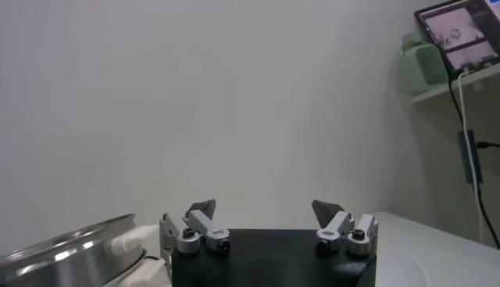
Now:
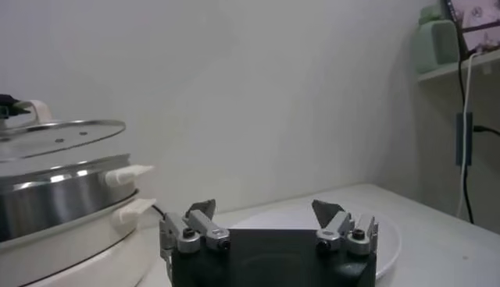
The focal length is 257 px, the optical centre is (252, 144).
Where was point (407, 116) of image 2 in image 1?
[408, 139]
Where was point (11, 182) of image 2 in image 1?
[13, 268]
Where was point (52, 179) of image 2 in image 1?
[57, 257]
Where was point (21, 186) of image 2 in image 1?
[24, 271]
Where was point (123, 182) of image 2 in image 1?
[129, 248]
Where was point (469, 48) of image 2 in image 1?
[455, 67]
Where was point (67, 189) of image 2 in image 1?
[72, 266]
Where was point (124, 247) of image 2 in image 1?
out of view
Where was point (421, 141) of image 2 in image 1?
[427, 162]
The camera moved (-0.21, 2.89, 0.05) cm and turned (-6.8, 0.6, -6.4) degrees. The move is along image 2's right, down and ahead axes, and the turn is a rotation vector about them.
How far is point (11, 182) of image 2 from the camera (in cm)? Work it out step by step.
Same point in image 1: (13, 268)
Lens distortion: small
Without the rotation = (13, 268) rotated by (6.8, -0.6, 6.4) degrees = (8, 207)
Disparity in y = 207 − 182 = 25 px
Pixels from centre = 207 − 144 = 63 px
Depth = (focal length × move down − pixels from centre × move ahead) / disparity = (257 × 2.89 − 63 × 0.05) / 25 = (742.73 − 3.15) / 25 = 739.58 / 25 = 29.6 cm
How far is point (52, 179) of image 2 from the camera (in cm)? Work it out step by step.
Same point in image 1: (57, 257)
Lens distortion: small
Without the rotation = (57, 257) rotated by (6.8, -0.6, 6.4) degrees = (51, 202)
Disparity in y = 202 − 179 = 23 px
Pixels from centre = 202 − 144 = 58 px
Depth = (focal length × move down − pixels from centre × move ahead) / disparity = (257 × 2.89 − 58 × 0.05) / 23 = (742.73 − 2.9) / 23 = 739.83 / 23 = 32.2 cm
